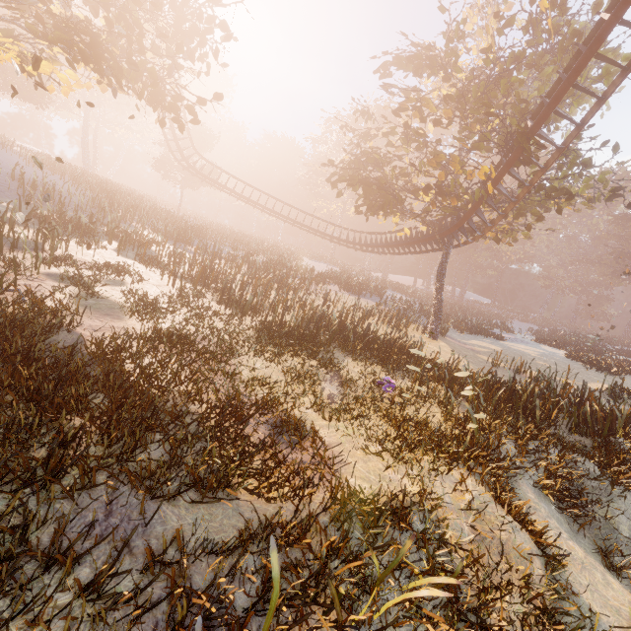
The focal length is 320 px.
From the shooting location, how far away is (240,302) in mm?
13391

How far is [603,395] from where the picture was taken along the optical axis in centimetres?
1620

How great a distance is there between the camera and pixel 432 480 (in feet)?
18.9

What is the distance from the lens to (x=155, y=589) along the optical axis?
2.96 meters

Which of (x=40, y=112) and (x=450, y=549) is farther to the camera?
(x=40, y=112)

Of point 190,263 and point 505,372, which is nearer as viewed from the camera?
point 190,263

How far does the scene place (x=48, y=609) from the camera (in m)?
2.56

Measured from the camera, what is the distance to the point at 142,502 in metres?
3.51

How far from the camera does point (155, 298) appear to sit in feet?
34.0

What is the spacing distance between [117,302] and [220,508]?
7.33 meters

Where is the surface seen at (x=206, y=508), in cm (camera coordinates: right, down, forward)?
(-138, 245, 401)

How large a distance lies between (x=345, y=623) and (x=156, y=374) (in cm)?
472

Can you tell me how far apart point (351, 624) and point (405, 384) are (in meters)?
9.24

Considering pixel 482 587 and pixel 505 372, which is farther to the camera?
pixel 505 372

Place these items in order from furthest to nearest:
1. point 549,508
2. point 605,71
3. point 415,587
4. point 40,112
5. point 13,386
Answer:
point 40,112
point 605,71
point 549,508
point 13,386
point 415,587

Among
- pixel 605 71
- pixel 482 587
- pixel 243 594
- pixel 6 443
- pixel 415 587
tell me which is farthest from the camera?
pixel 605 71

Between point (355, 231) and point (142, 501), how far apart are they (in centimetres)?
3378

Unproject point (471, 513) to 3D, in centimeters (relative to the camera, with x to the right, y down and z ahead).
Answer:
(273, 345, 551)

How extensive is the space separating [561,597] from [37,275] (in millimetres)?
13657

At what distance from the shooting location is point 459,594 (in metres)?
4.04

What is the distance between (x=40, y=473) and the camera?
364cm

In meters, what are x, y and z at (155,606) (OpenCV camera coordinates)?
(-1.37, 2.49, 2.69)

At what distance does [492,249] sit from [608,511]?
5678 cm
